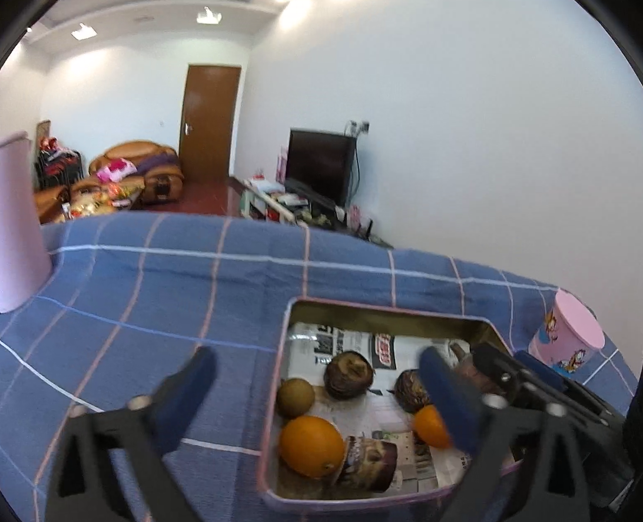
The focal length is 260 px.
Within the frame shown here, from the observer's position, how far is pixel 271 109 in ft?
8.162

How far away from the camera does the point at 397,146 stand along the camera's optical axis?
4.117 ft

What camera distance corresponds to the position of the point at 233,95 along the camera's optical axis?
3339mm

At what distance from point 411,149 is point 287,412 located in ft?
4.386

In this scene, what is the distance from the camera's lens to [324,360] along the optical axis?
0.199 meters

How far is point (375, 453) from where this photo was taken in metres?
0.106

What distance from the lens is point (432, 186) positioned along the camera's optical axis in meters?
1.116

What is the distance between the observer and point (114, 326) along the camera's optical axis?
17.8 cm

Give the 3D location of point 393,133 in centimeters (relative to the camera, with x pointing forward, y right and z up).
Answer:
(125.6, 40.2, 72.1)

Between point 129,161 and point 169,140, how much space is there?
836mm

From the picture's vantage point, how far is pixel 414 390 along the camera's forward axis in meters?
0.161

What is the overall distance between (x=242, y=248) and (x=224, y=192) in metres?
3.548

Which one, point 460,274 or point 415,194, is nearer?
point 460,274

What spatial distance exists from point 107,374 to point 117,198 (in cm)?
193.7

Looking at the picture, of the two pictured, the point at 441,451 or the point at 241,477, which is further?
the point at 441,451

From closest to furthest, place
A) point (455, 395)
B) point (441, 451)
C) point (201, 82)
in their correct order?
1. point (455, 395)
2. point (441, 451)
3. point (201, 82)

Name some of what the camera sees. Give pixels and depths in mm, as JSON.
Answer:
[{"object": "orange", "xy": [312, 446], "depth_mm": 107}, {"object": "metal tin", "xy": [390, 316], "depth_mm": 213}, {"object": "dark mangosteen", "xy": [349, 374], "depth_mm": 167}, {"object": "small brown fruit", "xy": [295, 396], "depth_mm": 144}]

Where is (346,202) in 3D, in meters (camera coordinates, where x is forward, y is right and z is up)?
(1.516, 0.150, 0.359)
